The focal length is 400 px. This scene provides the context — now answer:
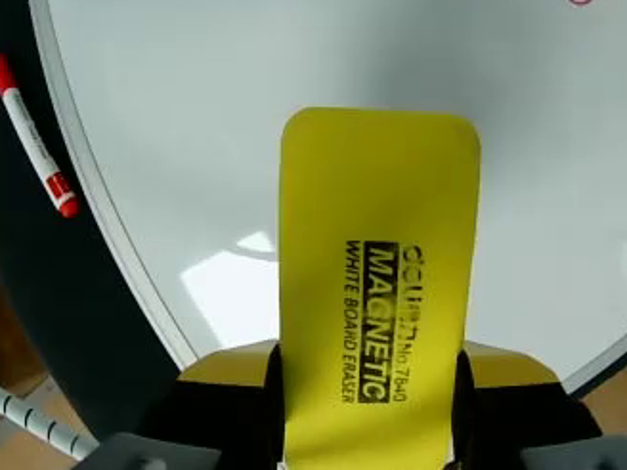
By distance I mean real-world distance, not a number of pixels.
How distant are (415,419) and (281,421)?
3.6cm

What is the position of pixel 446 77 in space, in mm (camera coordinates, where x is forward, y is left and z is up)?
(211, -76, 91)

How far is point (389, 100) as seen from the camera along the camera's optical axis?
216 mm

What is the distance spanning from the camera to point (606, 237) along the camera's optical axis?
22.6cm

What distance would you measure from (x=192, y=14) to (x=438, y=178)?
0.197 metres

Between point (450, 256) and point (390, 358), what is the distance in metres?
0.030

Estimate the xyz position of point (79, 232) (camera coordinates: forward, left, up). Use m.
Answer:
(0.241, 0.160, -0.004)

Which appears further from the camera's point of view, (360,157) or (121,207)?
(121,207)

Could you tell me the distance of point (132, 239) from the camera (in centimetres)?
23.9

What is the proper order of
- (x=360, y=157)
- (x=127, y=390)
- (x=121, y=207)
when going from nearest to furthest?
(x=360, y=157), (x=121, y=207), (x=127, y=390)

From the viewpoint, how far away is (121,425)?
273 mm

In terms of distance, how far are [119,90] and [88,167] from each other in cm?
5.3

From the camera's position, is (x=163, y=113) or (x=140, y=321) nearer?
(x=163, y=113)

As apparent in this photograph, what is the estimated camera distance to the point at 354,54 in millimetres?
211

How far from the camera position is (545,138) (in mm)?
215

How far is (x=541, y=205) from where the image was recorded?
0.733 ft

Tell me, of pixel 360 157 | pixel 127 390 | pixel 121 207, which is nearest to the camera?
pixel 360 157

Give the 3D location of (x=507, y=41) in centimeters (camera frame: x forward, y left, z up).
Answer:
(20.4, -11.7, 11.7)

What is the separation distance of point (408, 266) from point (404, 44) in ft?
0.542

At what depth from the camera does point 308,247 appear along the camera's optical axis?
9.7 centimetres

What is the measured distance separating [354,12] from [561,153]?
0.515 feet

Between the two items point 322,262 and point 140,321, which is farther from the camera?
point 140,321

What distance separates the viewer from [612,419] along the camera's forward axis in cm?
113.6
